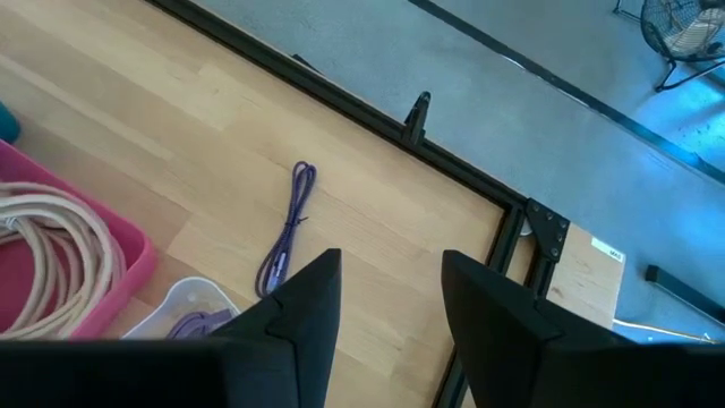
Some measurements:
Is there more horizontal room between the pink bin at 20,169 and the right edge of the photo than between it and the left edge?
Yes
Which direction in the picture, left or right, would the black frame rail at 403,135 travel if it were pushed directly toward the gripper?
Left
